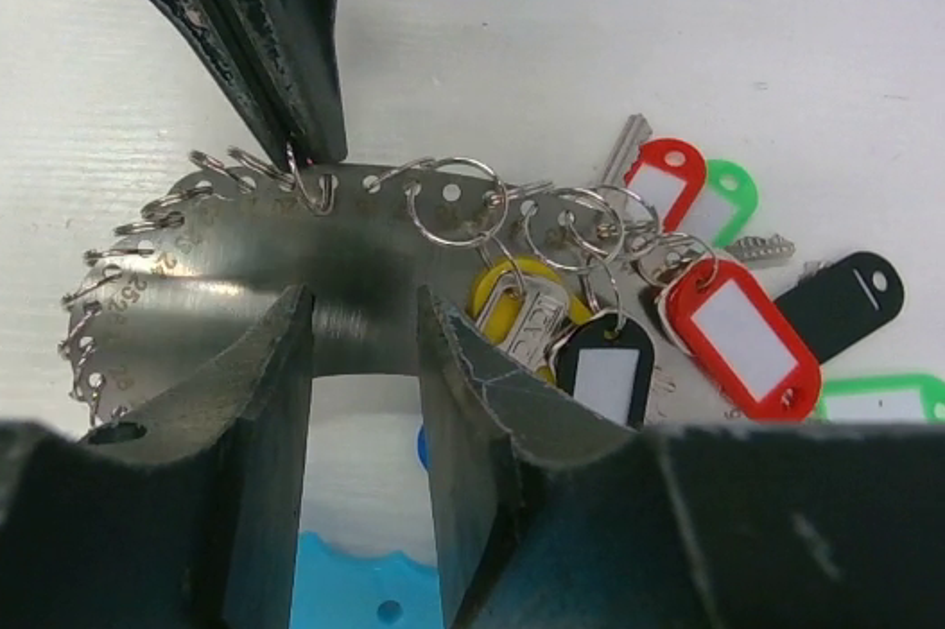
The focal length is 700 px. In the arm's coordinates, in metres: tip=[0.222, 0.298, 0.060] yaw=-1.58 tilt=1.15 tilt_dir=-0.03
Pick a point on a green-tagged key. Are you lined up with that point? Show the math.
Green-tagged key: pixel (915, 396)
Going straight down, the gripper lands at: (363, 307)
Gap right in the image ~ 0.160 m
Gap up in the image ~ -0.022 m
Image right, in the arm's axes = (cos(yaw), sin(yaw)) = (cos(-1.58), sin(-1.58)) = (-0.009, -1.000)
Image up, in the arm's axes = (-sin(yaw), cos(yaw)) = (1.000, -0.009)
Move = gap right * image right + gap up * image up = 0.160 * (-0.009, -1.000) + (-0.022) * (1.000, -0.009) = (-0.023, -0.160) m
New position = tip + move = (0.222, 0.298) + (-0.023, -0.160) = (0.199, 0.138) m
Length of the move = sqrt((-0.023)**2 + (-0.160)**2) = 0.162 m
Lined up (within 0.02 m)? 0.162 >= 0.02, so no
